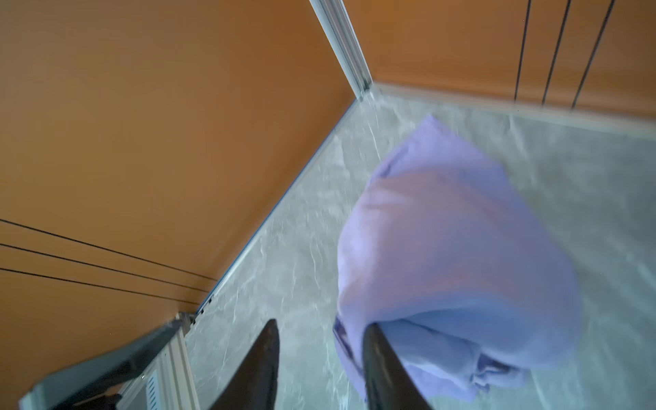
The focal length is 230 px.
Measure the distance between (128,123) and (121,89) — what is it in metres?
0.048

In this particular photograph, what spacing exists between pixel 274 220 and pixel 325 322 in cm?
24.7

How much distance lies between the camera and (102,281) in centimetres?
44.1

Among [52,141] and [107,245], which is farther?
[107,245]

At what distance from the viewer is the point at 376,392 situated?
72 millimetres

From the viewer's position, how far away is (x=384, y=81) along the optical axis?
58.4 cm

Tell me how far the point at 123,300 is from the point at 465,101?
76.9 cm

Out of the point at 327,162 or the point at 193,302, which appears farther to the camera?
the point at 193,302

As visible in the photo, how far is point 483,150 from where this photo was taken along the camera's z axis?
0.362 m

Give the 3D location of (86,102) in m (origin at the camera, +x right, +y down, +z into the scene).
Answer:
(-0.341, -0.130, 0.334)

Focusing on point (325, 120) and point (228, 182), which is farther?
point (325, 120)

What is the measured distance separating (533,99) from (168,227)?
0.701m

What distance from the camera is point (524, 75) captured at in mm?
357

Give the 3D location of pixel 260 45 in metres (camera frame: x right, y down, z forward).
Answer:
(-0.117, -0.278, 0.448)

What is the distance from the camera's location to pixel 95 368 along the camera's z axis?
152 mm

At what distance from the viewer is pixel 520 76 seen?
36.0cm

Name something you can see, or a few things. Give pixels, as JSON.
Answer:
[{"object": "blurred cloth", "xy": [443, 231]}]

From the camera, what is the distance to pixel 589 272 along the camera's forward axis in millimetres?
248
